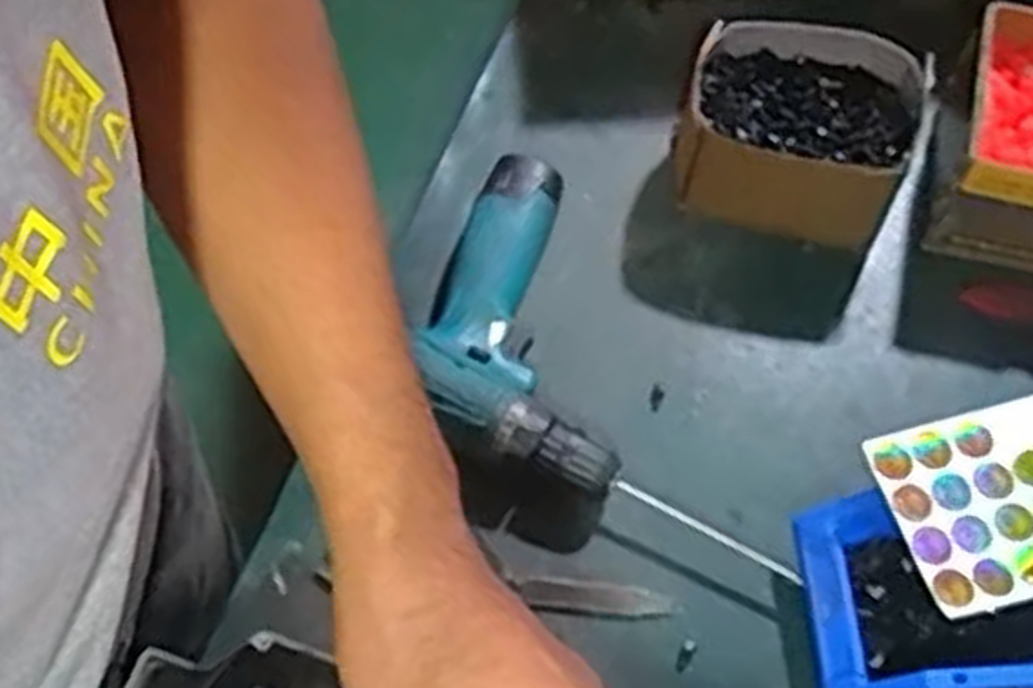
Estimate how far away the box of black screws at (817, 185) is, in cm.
80.7
